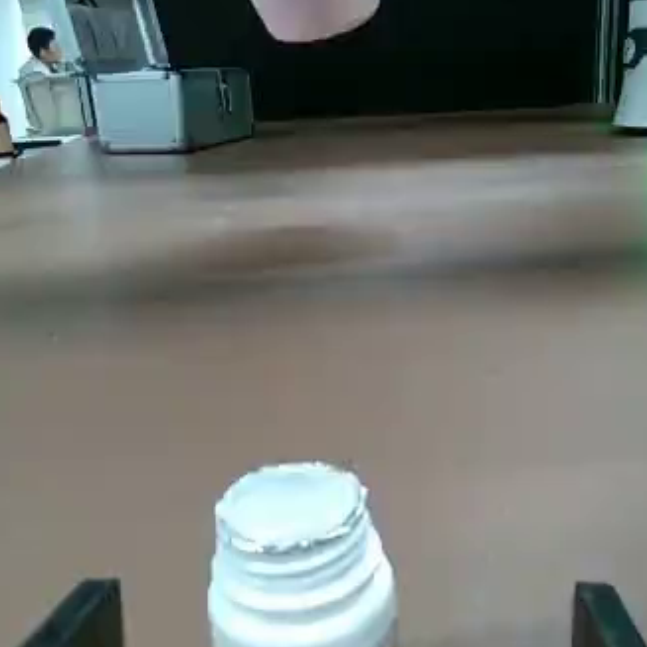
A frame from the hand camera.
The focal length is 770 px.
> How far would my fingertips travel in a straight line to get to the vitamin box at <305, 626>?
2.9 cm
